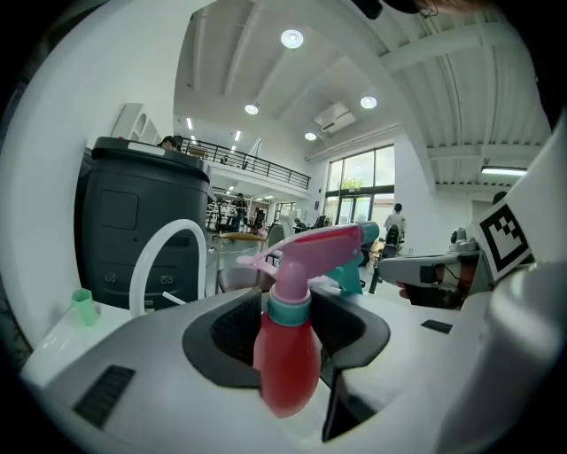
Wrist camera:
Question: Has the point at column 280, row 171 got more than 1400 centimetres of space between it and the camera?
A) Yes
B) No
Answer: B

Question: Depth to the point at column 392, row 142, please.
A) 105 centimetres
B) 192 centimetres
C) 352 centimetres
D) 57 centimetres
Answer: C

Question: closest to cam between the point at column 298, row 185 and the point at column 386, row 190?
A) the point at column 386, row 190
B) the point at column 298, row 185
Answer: A

